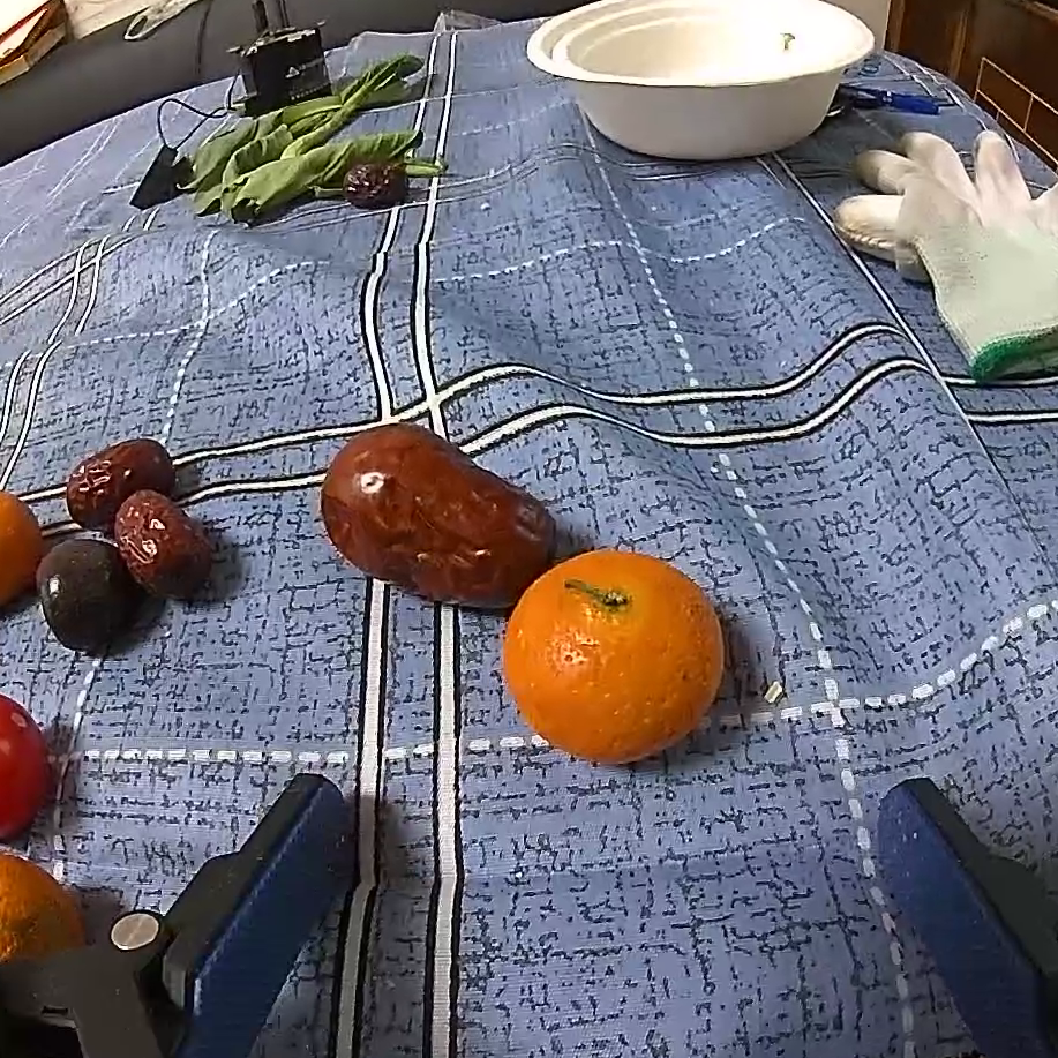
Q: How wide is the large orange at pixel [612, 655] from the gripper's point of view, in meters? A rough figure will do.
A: ~0.03 m
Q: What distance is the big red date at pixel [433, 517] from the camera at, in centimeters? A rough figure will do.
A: ~12 cm
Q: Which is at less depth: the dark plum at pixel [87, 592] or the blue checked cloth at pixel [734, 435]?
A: the dark plum
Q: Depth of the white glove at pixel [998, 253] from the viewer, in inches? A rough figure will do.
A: ~7 in
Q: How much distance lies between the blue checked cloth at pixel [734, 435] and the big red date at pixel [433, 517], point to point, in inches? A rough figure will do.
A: ~3 in
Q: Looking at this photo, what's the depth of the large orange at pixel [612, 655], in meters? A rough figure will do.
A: ~0.10 m
